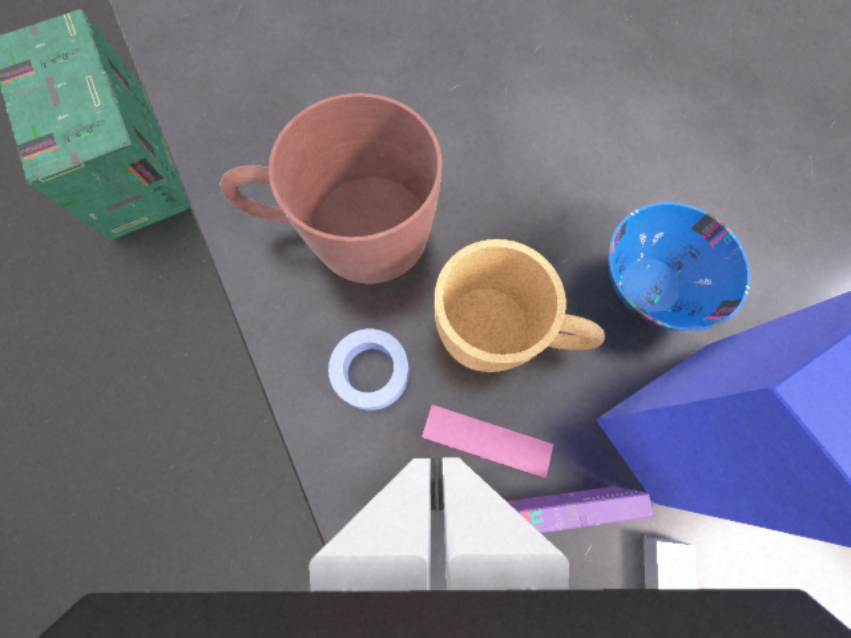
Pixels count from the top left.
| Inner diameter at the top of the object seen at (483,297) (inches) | 2.5 inches |
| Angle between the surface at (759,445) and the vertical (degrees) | 0 deg |
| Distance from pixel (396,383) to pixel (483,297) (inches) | 3.3 inches |
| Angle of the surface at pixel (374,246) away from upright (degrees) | 2 deg |
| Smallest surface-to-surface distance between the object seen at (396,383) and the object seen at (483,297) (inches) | 1.0 inches |
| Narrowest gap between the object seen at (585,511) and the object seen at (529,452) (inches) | 0.4 inches |
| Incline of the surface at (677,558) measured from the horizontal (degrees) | 0 deg |
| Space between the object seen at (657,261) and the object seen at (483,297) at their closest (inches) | 1.0 inches |
